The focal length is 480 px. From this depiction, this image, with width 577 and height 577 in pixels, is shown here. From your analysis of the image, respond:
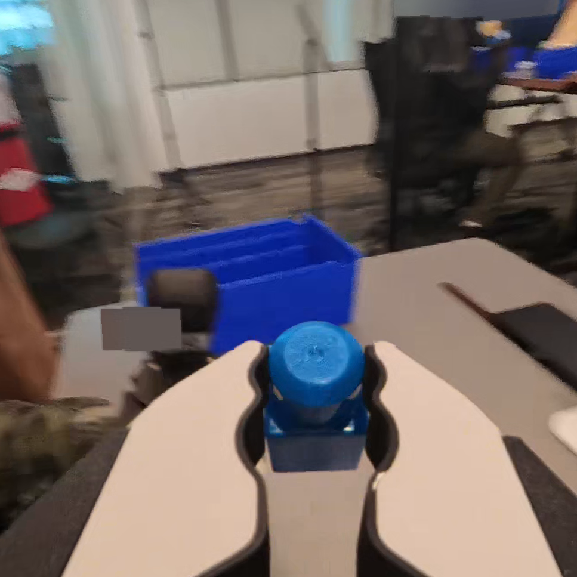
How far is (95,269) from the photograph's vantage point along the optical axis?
115.22 inches

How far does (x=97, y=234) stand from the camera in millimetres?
2660

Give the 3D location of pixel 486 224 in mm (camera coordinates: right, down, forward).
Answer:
(1122, -326, 2759)

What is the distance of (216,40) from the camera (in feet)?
16.464

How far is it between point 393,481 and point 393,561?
1.6 cm

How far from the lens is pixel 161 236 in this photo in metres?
3.634

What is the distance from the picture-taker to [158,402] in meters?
0.100

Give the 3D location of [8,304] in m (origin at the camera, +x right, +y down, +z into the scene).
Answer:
(-0.473, 0.040, 0.862)

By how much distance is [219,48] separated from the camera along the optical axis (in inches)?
198.77

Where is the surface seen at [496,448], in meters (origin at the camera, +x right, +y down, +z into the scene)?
(0.039, 0.030, 0.084)

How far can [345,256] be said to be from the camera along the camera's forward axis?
0.699m

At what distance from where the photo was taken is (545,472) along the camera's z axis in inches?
3.06

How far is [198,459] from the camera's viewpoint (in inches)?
3.28
